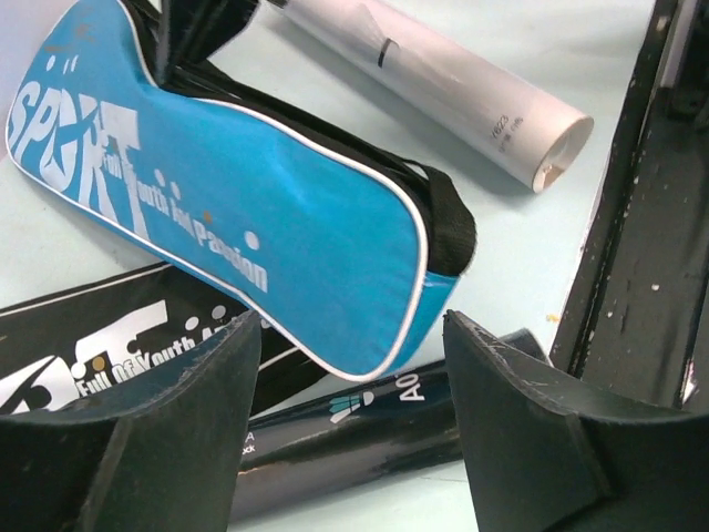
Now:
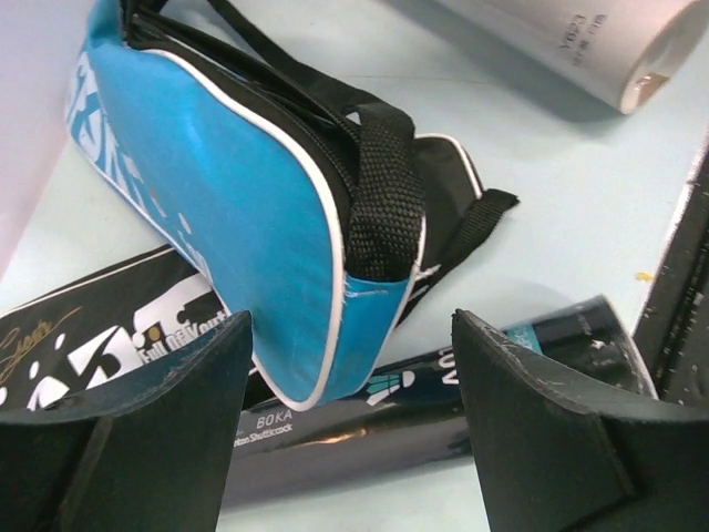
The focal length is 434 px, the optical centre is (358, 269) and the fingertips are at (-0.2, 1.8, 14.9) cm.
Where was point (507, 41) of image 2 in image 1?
[447, 128]
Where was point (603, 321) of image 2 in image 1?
[529, 348]
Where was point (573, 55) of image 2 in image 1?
[499, 145]
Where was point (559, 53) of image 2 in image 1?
[489, 142]
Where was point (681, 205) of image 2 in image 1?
[577, 265]
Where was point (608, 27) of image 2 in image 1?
[525, 127]
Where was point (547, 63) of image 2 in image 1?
[479, 148]
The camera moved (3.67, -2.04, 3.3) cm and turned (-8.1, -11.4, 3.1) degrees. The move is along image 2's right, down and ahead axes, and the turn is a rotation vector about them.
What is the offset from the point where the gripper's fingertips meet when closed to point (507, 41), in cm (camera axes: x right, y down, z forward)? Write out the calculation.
In image 1: (447, 128)
Lens distortion: small
Without the rotation = (447, 128) rotated by (8.1, 11.4, -3.1) degrees = (540, 36)
Disparity in x = 540 - 507 = 33 px
Pixels from centre = 540 - 358 = 182 px
Depth = (focal length * move right - pixels from centre * move ahead) / disparity = (434 * 3.67 - 182 * 3.3) / 33 = (1592.78 - 600.6) / 33 = 992.18 / 33 = 30.1 cm
Right of the camera ~ 10.5 cm
Down from the camera ~ -16.0 cm
From the fingertips = (right, down, depth) - fingertips = (10.5, -16.0, 30.1) - (-0.2, 1.8, 14.9) = (10.7, -17.8, 15.2) cm
Would closing now pinch that exact spot? no
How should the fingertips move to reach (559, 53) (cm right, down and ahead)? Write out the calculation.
In image 1: (489, 142)
Lens distortion: small, but there's too little parallax to triangulate reliably
Depth ~ 27.1 cm
Right of the camera ~ 12.7 cm
Down from the camera ~ -13.6 cm
From the fingertips = (right, down, depth) - fingertips = (12.7, -13.6, 27.1) - (-0.2, 1.8, 14.9) = (12.9, -15.4, 12.2) cm
Would closing now pinch that exact spot? no
